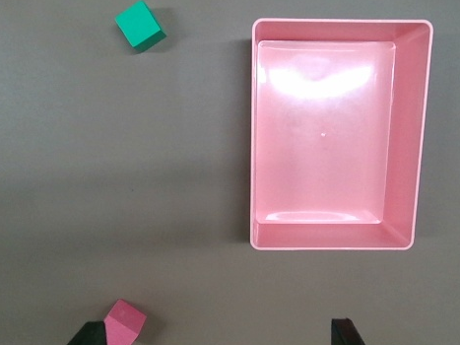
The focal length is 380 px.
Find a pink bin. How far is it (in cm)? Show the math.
Location: (419, 136)
Endpoints: (339, 249), (342, 20)
Size in pixels = sqrt((342 - 339)**2 + (249 - 20)**2) = 229 px
Physical size ~ 32.3 cm
Depth = focal length * physical size / size in pixels = 380 * 32.3 / 229 = 53.6 cm
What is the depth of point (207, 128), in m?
0.622
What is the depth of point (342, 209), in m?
0.649
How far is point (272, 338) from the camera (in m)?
0.699
